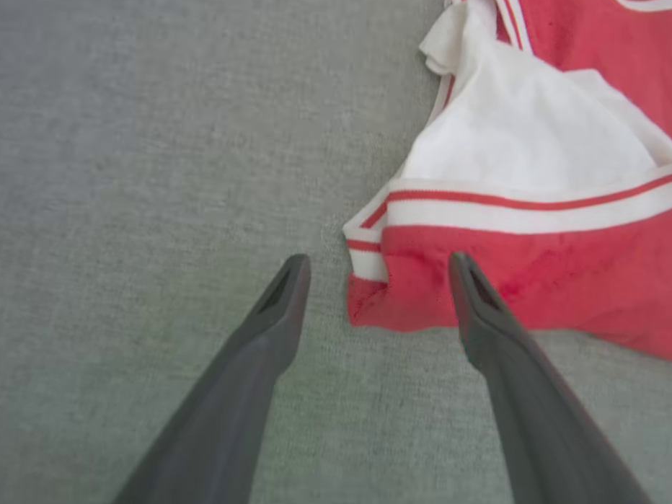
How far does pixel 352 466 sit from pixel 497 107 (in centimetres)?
14.3

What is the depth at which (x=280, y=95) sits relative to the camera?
14.6 cm

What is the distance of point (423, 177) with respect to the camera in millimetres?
123

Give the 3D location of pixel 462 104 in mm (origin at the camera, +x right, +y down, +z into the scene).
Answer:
(49, -58, 130)

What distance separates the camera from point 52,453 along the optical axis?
0.11 meters

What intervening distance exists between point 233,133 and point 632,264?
170 mm

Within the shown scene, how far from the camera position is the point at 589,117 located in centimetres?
13.3

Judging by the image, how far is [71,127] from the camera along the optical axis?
0.443 feet

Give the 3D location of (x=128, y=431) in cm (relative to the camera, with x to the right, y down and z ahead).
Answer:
(-6.6, 5.7, 11.6)

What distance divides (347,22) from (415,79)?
4.3 centimetres

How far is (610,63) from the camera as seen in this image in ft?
0.56

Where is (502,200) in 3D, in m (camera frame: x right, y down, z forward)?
(0.063, -0.020, 0.127)

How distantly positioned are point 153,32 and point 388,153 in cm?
11.2

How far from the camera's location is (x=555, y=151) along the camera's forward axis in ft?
0.44

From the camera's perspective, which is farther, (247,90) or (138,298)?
(247,90)

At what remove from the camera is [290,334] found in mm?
86

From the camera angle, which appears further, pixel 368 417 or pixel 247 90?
pixel 247 90

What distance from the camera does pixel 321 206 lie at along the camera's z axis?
0.14 m

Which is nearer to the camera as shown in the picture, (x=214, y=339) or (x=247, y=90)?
(x=214, y=339)

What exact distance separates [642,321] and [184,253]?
17.8 cm

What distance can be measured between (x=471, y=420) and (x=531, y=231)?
2.91 inches
